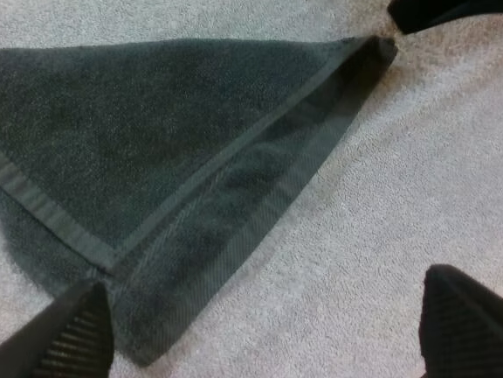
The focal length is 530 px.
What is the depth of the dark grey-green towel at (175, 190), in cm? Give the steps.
Actual span ≈ 19.5 cm
Opposite edges: (173, 41), (178, 336)
Apparent span = √((178 - 173)² + (336 - 41)²) = 295 px
Depth = focal length × actual span / apparent span = 530 × 19.5 / 295 = 35.0 cm
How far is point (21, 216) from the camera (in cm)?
30.9
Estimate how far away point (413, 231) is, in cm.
35.6
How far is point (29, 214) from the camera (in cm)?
31.1
